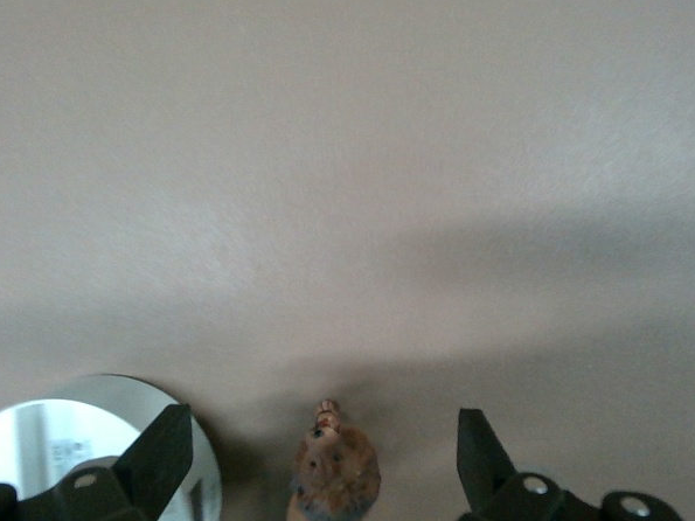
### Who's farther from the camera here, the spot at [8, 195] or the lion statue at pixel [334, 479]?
the spot at [8, 195]

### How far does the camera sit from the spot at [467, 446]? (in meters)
0.136 m

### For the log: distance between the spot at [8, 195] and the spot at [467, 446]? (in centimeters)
24.4 cm

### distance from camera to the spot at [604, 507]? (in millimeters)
97 mm

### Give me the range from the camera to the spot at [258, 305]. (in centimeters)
22.0 cm

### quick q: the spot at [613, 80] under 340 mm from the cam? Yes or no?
yes

